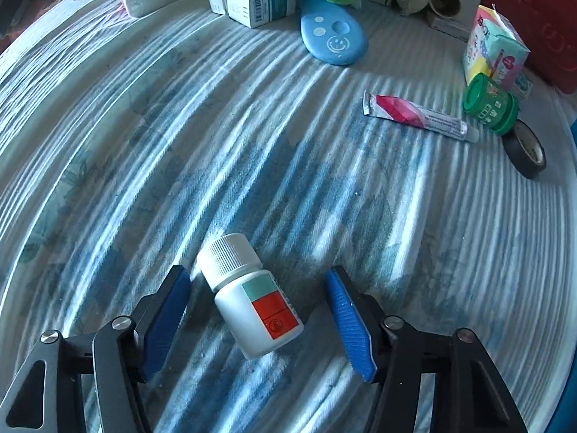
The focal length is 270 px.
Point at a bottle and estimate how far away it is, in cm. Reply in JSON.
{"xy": [252, 303], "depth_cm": 9.2}
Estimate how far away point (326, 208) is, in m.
0.136
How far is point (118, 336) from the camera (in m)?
0.066
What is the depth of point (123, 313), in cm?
11.5
